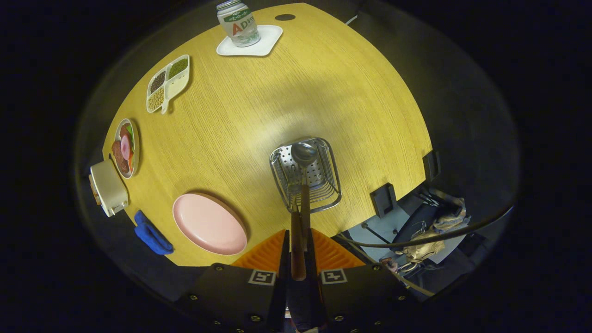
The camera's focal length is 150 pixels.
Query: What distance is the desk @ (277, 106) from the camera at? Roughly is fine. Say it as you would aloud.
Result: Twenty-five centimetres.
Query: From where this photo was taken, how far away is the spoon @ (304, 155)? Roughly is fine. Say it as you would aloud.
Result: Twenty-six centimetres.
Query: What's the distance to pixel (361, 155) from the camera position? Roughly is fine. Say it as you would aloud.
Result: Twenty-nine centimetres.
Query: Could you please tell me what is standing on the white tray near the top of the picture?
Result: A can with a label
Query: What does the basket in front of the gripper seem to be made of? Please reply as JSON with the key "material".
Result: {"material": "metal"}
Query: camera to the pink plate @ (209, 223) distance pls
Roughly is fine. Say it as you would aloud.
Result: Thirty centimetres.
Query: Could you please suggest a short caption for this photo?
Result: Robot gripper over a kitchenware table
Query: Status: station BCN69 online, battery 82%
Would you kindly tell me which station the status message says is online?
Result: The station that is online is BCN69.
